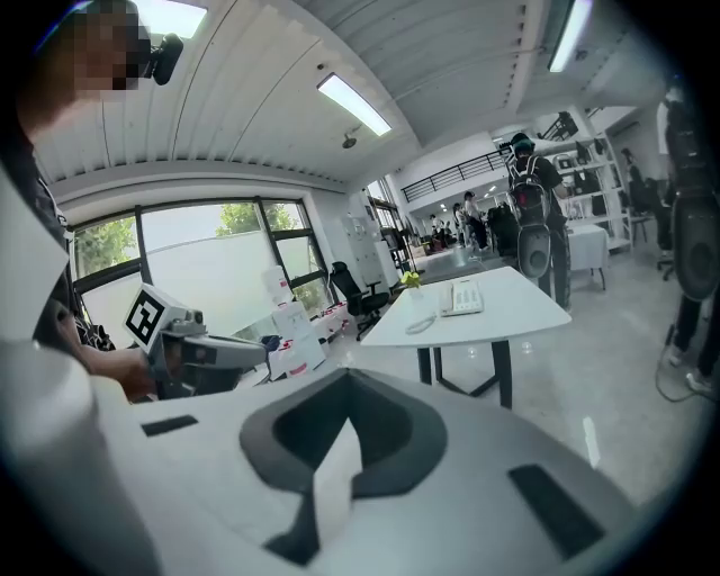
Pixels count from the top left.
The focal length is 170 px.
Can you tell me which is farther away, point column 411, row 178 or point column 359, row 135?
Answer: point column 411, row 178
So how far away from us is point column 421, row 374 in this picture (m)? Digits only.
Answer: 0.71
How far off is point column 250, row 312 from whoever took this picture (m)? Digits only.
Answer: 2.15
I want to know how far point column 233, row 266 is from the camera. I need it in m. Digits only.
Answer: 2.04
